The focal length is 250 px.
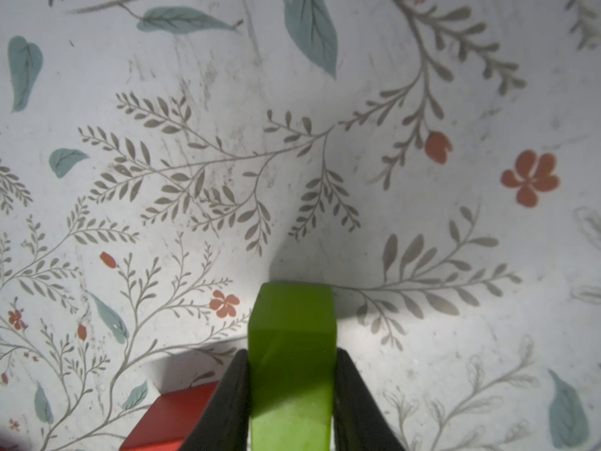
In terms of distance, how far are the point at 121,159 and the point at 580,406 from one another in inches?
8.36

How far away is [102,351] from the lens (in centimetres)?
14.3

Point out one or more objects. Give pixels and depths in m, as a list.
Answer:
- green block [292,312]: 0.088 m

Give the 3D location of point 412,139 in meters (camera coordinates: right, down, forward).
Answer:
(0.040, -0.029, 0.090)

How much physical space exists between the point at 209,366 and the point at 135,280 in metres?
0.06

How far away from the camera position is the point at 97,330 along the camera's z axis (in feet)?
0.46

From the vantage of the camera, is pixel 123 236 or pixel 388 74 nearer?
pixel 388 74

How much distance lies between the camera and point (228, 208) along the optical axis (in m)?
0.11

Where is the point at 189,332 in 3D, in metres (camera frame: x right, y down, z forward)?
(-0.056, 0.050, 0.128)

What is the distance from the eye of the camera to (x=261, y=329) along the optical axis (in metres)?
0.08

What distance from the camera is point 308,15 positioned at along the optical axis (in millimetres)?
86

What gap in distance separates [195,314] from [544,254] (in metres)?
0.15

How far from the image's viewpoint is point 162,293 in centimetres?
12.5

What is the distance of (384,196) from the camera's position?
0.316 ft

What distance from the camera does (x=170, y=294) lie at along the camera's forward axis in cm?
12.5

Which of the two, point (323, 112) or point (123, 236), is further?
point (123, 236)

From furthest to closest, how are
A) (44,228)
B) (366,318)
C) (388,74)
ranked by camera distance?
1. (44,228)
2. (366,318)
3. (388,74)

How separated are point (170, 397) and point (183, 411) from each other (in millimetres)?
20
